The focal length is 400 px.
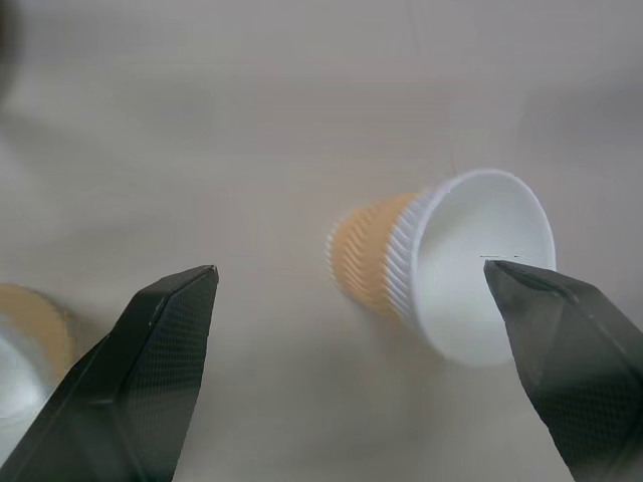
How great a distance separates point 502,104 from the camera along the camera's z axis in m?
0.282

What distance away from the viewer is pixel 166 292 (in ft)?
0.245

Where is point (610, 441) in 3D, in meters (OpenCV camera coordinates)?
(0.047, 0.032, 0.063)

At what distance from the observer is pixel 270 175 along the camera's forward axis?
0.207 metres

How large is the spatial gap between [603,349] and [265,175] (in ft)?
0.553

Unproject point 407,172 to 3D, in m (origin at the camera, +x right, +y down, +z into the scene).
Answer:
(0.057, -0.043, 0.247)

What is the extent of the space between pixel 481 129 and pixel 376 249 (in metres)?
0.152

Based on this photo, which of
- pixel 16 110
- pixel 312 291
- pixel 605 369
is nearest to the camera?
pixel 605 369

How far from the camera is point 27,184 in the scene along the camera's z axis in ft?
0.531

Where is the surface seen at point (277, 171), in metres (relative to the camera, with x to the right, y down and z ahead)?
(-0.020, -0.036, 0.209)

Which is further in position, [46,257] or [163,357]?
[46,257]

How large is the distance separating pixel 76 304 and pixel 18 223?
1.59 inches

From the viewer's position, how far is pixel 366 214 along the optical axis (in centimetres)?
21.0

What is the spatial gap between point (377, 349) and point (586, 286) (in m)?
0.178

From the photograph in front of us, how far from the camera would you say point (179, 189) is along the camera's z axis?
188 mm

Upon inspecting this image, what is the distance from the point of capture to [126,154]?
177 millimetres

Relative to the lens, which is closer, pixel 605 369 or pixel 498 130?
pixel 605 369

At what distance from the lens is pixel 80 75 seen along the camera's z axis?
16.8cm

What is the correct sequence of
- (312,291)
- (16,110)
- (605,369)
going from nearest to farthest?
1. (605,369)
2. (16,110)
3. (312,291)

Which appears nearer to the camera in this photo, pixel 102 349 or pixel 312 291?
pixel 102 349

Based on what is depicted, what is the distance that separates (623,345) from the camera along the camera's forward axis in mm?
61

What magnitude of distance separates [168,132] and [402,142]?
0.136 metres
